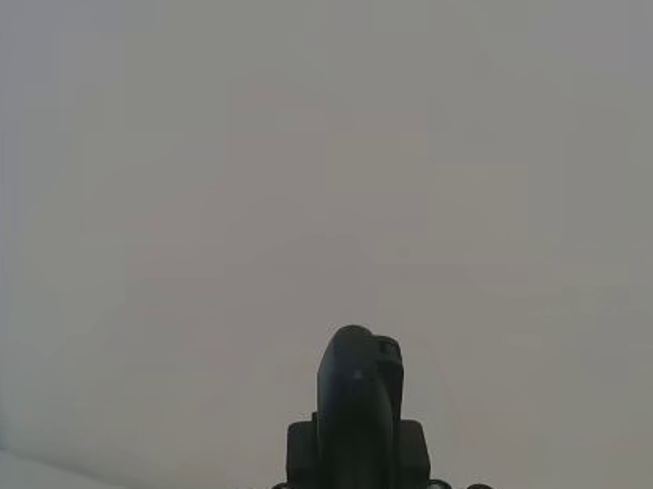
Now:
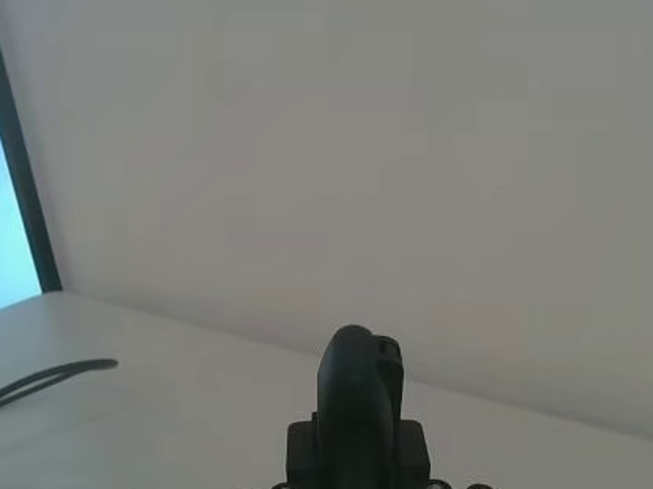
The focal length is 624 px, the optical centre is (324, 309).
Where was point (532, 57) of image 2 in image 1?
[389, 305]
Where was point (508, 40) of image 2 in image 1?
[372, 291]
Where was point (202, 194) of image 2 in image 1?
[132, 374]
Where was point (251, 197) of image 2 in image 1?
[175, 382]
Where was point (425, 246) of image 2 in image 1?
hidden
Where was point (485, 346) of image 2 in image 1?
out of view
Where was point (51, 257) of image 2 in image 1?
out of view
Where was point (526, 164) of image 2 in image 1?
hidden
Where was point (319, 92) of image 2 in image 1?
[233, 307]
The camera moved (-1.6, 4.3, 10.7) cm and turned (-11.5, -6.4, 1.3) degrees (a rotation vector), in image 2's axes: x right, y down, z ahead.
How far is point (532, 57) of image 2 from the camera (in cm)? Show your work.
Same point in image 1: (389, 305)
Lens distortion: small
With the camera's turn undone = (389, 305) rotated by (11.5, 6.4, -1.3) degrees = (462, 174)
Parallax in y = 174 - 57 = 117 px
Pixels from centre = 174 - 309 = -135 px
Depth = (focal length * move down - pixels from centre * move ahead) / parallax = (624 * 4.3 - (-135) * 10.7) / 117 = (2683.2 - (-1444.5)) / 117 = 4127.7 / 117 = 35.3 cm
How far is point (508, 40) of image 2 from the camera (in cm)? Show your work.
Same point in image 1: (372, 291)
Lens distortion: small
With the camera's turn undone = (372, 291) rotated by (11.5, 6.4, -1.3) degrees = (444, 160)
Parallax in y = 160 - 40 = 120 px
Pixels from centre = 160 - 309 = -149 px
Depth = (focal length * move down - pixels from centre * move ahead) / parallax = (624 * 4.3 - (-149) * 10.7) / 120 = (2683.2 - (-1594.3)) / 120 = 4277.5 / 120 = 35.6 cm
